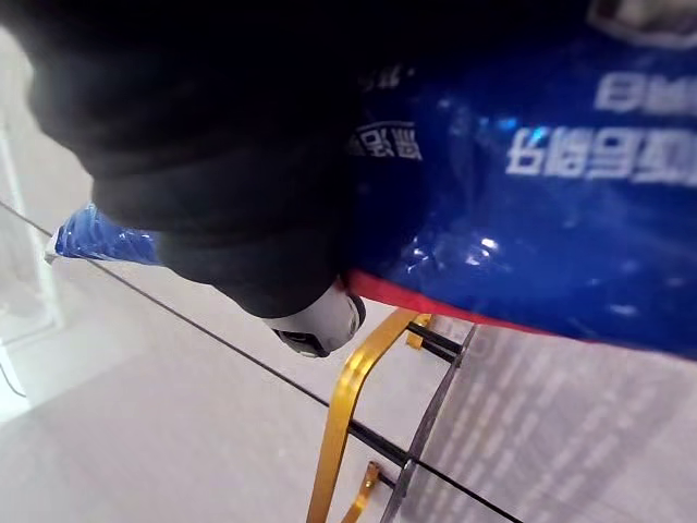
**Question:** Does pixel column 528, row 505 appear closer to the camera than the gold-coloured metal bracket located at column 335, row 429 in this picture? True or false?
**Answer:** false

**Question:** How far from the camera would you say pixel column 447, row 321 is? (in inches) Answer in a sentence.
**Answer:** The camera is separated from pixel column 447, row 321 by 10.6 inches.

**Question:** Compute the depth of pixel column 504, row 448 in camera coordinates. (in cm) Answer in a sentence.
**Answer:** From the lens, pixel column 504, row 448 is about 27.1 centimeters away.

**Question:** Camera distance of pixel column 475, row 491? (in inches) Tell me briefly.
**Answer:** Pixel column 475, row 491 sits 11.7 inches from the camera.

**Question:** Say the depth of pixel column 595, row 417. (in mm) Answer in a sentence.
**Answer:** Seen from the camera, pixel column 595, row 417 lies at a depth of 227 millimeters.

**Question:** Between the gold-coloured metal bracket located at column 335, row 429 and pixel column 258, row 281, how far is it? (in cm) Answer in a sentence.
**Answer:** The distance separating pixel column 258, row 281 and the gold-coloured metal bracket located at column 335, row 429 is roughly 15.9 centimeters.

